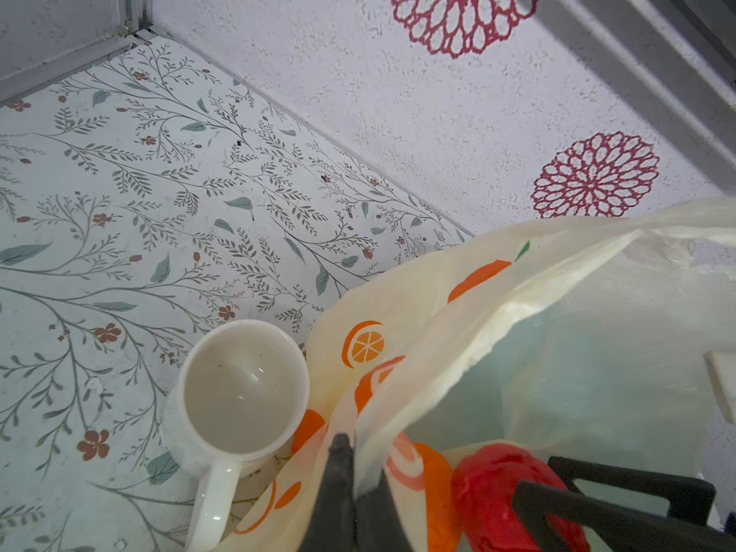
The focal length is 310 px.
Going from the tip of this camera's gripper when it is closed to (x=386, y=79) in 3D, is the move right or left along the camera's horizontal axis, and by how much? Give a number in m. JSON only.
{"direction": "right", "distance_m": 0.030}

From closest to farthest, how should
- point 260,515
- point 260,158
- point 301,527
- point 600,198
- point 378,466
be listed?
point 378,466
point 301,527
point 260,515
point 260,158
point 600,198

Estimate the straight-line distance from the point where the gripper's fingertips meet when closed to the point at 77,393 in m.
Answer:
0.238

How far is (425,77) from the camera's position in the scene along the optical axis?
45.7 centimetres

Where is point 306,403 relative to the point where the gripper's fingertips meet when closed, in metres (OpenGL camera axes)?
(-0.037, -0.026, -0.104)

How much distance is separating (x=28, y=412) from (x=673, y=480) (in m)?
0.403

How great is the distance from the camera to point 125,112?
1.134 feet

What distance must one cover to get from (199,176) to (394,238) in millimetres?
268

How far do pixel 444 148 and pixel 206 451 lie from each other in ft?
1.666

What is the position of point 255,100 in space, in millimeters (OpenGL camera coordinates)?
(-172, 250, -466)

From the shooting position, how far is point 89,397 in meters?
0.217

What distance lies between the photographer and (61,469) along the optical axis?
0.194 meters

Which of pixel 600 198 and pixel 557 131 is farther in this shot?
pixel 600 198

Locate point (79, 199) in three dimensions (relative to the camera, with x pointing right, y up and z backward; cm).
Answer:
(-26.6, 6.6, -27.7)

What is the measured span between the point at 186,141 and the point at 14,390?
0.279m

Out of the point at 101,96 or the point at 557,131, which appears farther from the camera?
the point at 557,131

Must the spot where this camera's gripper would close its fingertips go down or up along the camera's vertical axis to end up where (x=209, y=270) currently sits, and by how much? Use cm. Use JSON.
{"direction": "up", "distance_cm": 5.5}

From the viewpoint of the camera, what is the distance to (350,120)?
1.705ft

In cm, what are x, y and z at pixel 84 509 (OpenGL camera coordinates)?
(-17.9, -13.9, -19.1)

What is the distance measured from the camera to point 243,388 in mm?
265

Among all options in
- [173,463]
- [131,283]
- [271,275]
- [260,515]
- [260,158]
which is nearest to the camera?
[260,515]

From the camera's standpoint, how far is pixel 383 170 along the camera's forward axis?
555 mm

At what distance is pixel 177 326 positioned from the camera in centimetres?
26.6

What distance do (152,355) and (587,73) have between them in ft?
1.924

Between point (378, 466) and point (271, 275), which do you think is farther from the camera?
point (271, 275)

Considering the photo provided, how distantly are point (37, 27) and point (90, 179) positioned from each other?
0.234 metres

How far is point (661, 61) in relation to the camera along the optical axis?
39.2 centimetres
